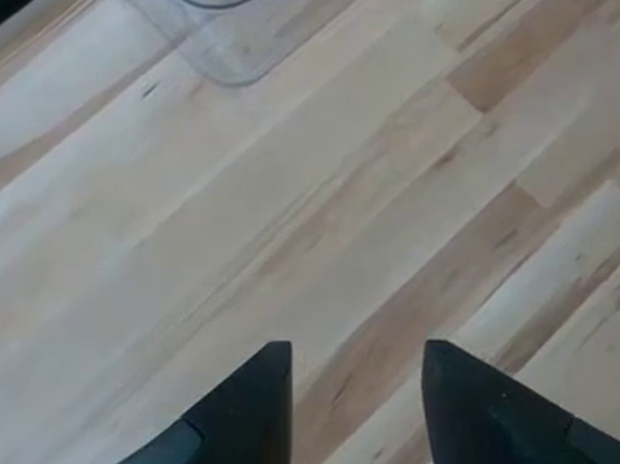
Which lies at a shorter distance from the camera: the spot at pixel (547, 406) or the spot at pixel (12, 165)? The spot at pixel (547, 406).
how far away is the spot at pixel (547, 406) from the spot at pixel (12, 165)
No need to be exact. About 40 cm.
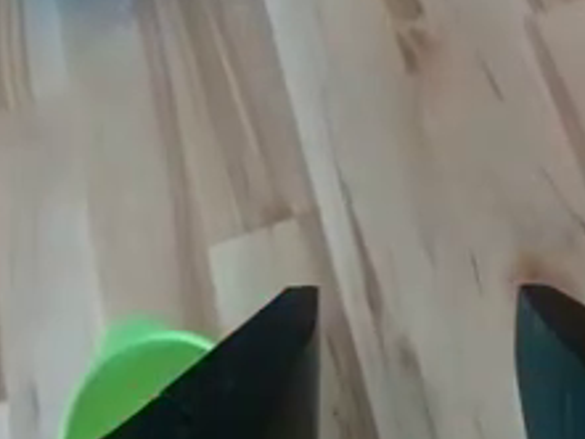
Which lies at a shorter distance from the camera: the spot at pixel (56, 241) or the spot at pixel (469, 345)? The spot at pixel (469, 345).
how far away is the spot at pixel (197, 215) from the spot at pixel (578, 51)
No need to be exact. About 15 cm.
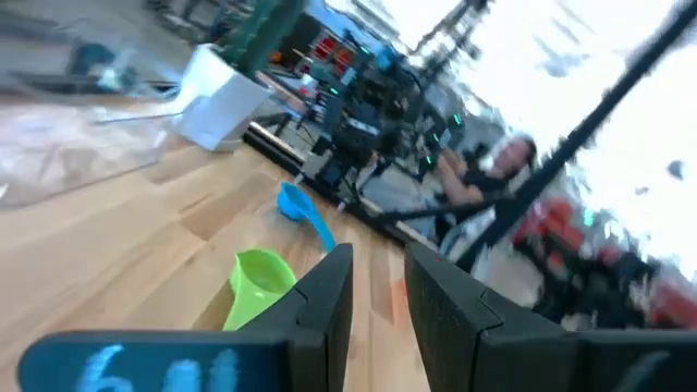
Which lies at a shorter distance from the camera: the spot at pixel (648, 229) or the spot at pixel (47, 154)? The spot at pixel (47, 154).
how far away is the spot at pixel (650, 149) from the spot at pixel (244, 80)
No need to be exact. About 370 cm.
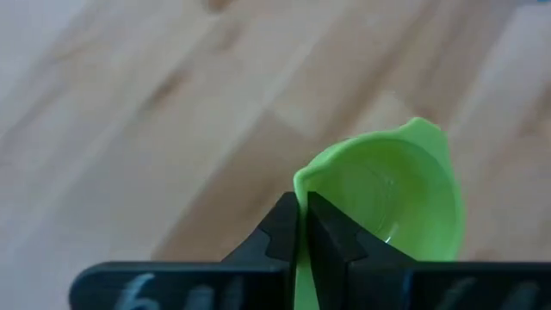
Which lies at a shorter distance from the camera: the spot at pixel (50, 121) or the spot at pixel (522, 207)? The spot at pixel (50, 121).
how far away is the spot at pixel (331, 250) from the spot at pixel (438, 25)
No need to be exact. About 16 cm.
